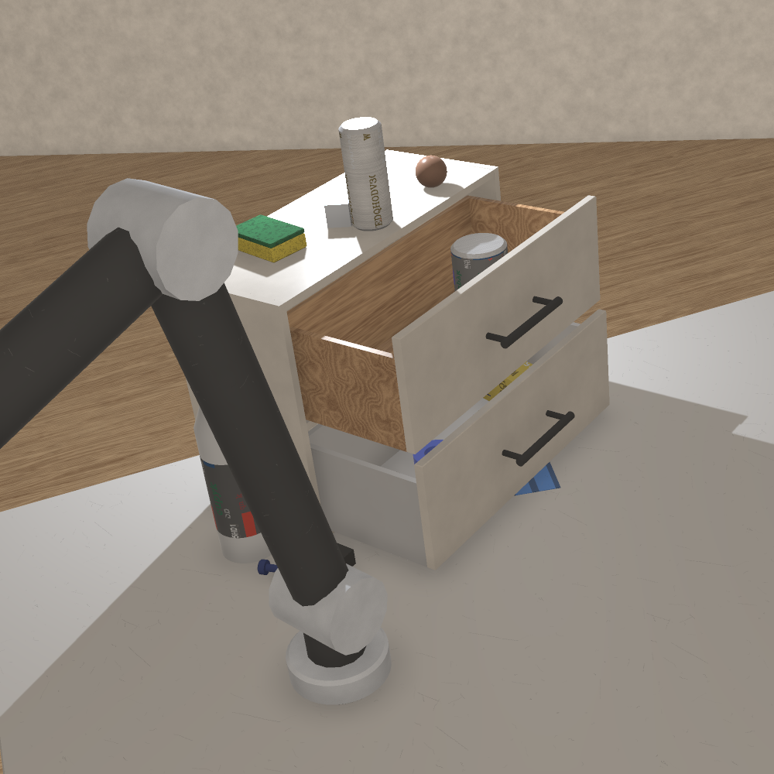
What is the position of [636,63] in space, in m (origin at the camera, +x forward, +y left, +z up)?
(4.615, -0.895, 1.162)

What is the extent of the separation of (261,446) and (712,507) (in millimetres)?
672

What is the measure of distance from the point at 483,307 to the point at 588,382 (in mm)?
303

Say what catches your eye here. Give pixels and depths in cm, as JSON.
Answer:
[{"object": "can", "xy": [366, 173], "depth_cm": 158.4}, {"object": "block", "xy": [337, 211], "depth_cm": 163.8}]

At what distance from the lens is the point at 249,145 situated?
16.994 feet

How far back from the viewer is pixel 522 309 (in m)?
1.587

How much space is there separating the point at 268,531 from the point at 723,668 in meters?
0.508

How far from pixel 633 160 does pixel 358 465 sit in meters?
3.316

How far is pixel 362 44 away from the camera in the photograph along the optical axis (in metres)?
4.840

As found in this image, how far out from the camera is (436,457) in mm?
1490

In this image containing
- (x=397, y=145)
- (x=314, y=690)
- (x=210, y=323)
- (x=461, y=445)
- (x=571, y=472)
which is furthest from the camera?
(x=397, y=145)

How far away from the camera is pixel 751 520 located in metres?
1.579

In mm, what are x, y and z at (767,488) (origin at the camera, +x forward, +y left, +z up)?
(1630, -482, -129)

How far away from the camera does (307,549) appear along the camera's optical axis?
128.9 cm

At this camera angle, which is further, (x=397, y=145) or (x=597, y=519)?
(x=397, y=145)

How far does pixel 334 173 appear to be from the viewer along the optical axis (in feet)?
15.897

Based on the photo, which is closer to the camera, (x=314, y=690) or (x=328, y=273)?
(x=314, y=690)

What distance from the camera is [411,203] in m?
1.688
